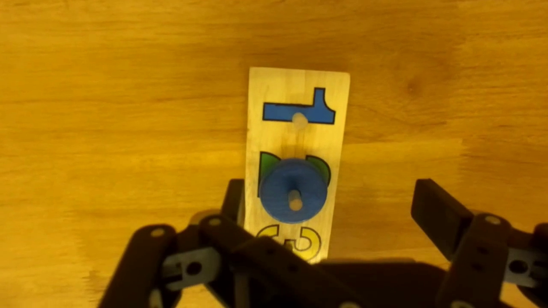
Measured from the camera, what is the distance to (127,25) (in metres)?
0.166

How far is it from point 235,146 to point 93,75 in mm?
86

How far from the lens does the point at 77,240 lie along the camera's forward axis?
7.97 inches

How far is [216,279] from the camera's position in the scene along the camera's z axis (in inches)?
4.49

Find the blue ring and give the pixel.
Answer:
(278, 194)

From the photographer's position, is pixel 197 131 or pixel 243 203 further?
pixel 197 131

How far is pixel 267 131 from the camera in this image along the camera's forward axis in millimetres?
183

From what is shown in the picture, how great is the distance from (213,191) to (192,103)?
0.056 m

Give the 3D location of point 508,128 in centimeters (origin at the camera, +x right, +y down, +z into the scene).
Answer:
(14.4, -1.7, 19.3)

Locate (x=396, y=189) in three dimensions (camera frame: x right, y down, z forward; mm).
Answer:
(79, 22, 202)

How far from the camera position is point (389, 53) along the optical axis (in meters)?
0.177

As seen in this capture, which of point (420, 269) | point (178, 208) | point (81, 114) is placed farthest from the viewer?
point (178, 208)

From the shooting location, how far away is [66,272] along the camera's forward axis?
21.0 centimetres

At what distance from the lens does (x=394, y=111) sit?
187 millimetres

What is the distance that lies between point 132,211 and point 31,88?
0.088 m

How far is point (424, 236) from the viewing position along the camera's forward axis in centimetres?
21.4

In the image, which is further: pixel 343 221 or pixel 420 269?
pixel 343 221

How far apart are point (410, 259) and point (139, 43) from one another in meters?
0.219
